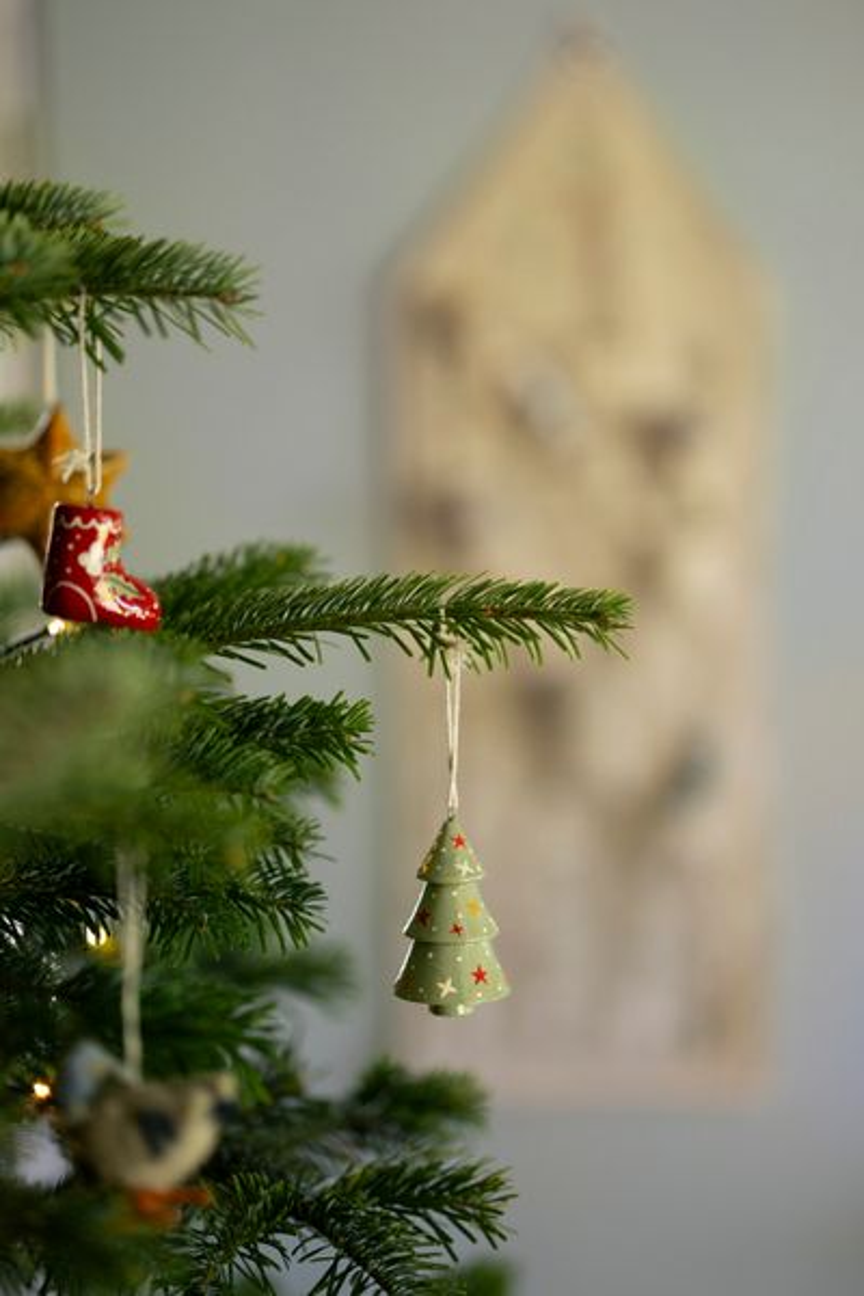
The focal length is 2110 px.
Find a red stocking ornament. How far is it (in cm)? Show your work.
Position in the image: (93, 571)
Edge pixels: (55, 506), (130, 629)
Size in pixels = √((130 − 55)² + (629 − 506)²) = 144 px
Physical size ≈ 4.1 cm
Depth = focal length × physical size / size in pixels = 2110 × 4.1 / 144 = 60.1 cm
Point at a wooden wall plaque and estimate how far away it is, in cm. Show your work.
Position in the image: (597, 491)
Edge pixels: (571, 59), (614, 1096)
Size in pixels = √((614 − 571)² + (1096 − 59)²) = 1038 px
Physical size ≈ 66.6 cm
Depth = focal length × physical size / size in pixels = 2110 × 66.6 / 1038 = 135.4 cm
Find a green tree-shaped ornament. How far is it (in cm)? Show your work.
Position in the image: (452, 934)
Edge pixels: (450, 815), (452, 1016)
Size in pixels = √((452 − 450)² + (1016 − 815)²) = 201 px
Physical size ≈ 6.4 cm
Depth = focal length × physical size / size in pixels = 2110 × 6.4 / 201 = 67.2 cm
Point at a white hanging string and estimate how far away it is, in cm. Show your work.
Position in the image: (132, 957)
Edge pixels: (128, 854), (132, 1078)
Size in pixels = √((132 − 128)² + (1078 − 854)²) = 224 px
Physical size ≈ 5.6 cm
Depth = focal length × physical size / size in pixels = 2110 × 5.6 / 224 = 52.8 cm
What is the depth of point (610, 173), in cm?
133.6
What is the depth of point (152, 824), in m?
0.49
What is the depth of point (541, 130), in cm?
133.6
